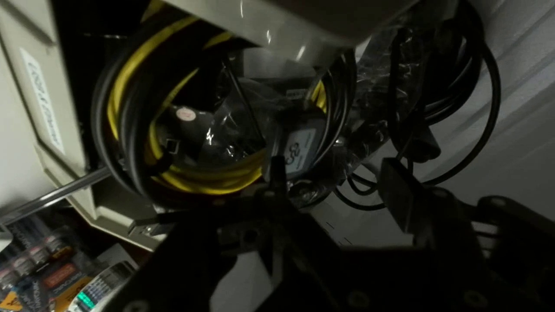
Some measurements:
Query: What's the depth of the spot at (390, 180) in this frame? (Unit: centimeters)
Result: roughly 15.2 centimeters
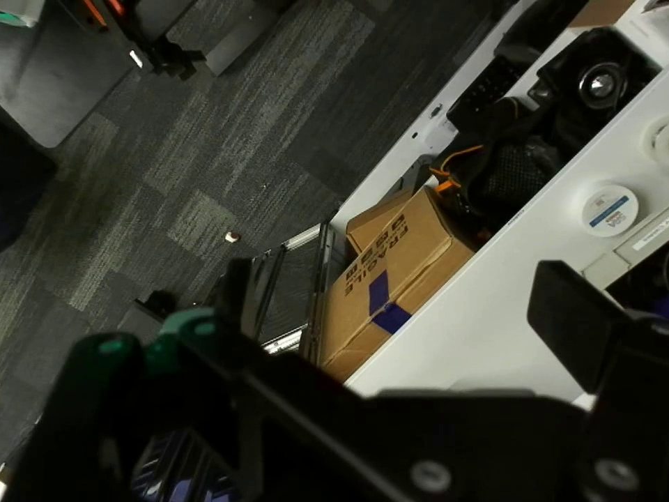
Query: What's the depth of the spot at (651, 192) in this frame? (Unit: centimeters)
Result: roughly 64.3 centimeters
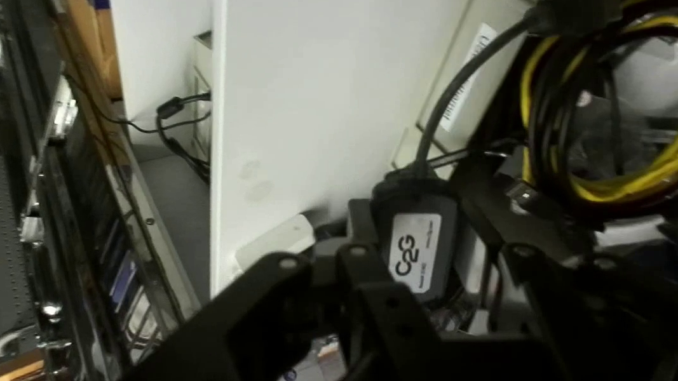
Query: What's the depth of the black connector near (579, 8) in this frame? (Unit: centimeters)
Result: roughly 21.4 centimeters
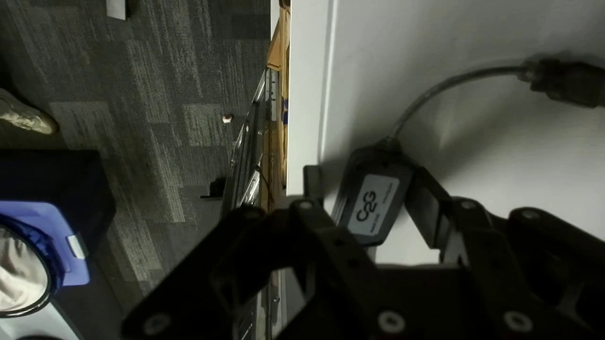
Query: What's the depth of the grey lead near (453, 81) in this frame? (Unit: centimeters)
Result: roughly 14.5 centimeters
